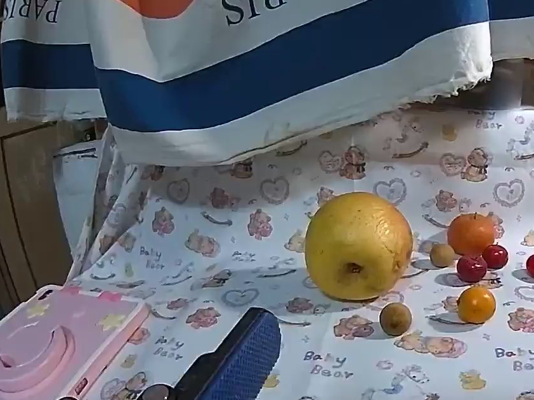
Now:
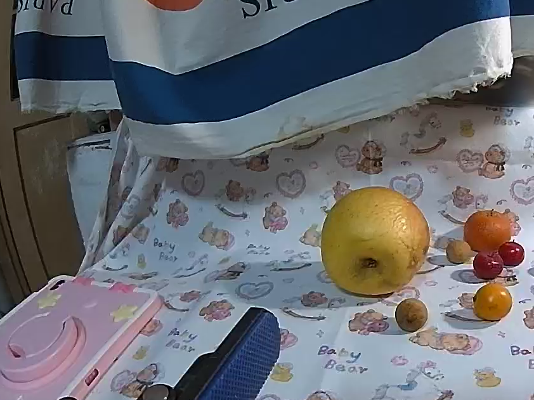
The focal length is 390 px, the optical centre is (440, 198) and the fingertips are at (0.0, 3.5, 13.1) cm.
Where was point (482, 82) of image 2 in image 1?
[463, 86]
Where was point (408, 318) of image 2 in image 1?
[392, 322]
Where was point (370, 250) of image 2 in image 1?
[353, 255]
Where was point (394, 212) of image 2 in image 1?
[377, 217]
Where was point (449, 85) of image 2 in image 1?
[431, 90]
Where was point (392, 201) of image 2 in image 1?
[375, 206]
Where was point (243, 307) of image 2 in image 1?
[232, 312]
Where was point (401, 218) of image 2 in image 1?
[383, 223]
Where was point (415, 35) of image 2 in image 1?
[396, 41]
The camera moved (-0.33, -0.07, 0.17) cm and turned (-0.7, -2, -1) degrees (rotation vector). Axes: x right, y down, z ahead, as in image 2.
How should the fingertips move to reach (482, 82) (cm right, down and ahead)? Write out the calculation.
In image 1: (463, 86)
Lens distortion: small
Corrected for the turn = (463, 86) rotated by (0.7, 2, 1) degrees = (479, 81)
Disparity in x = 479 - 482 = -3 px, too small to triangulate
Depth by eye ≈ 30.0 cm
Right of the camera ≈ 3.4 cm
Down from the camera ≈ -9.2 cm
From the fingertips = (right, down, depth) - fingertips = (3.4, -9.2, 30.0) - (0.0, 3.5, 13.1) = (3.4, -12.7, 16.9) cm
Would the fingertips close on that exact spot? no
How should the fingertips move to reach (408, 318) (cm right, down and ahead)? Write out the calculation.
In image 1: (392, 322)
Lens distortion: small
Corrected for the turn = (392, 322) rotated by (0.7, 2, 1) degrees = (404, 316)
Disparity in x = 404 - 408 = -4 px, too small to triangulate
Depth by eye ≈ 26.9 cm
Right of the camera ≈ -2.3 cm
Down from the camera ≈ 8.6 cm
From the fingertips = (right, down, depth) - fingertips = (-2.3, 8.6, 26.9) - (0.0, 3.5, 13.1) = (-2.3, 5.1, 13.8) cm
Would the fingertips close on that exact spot? no
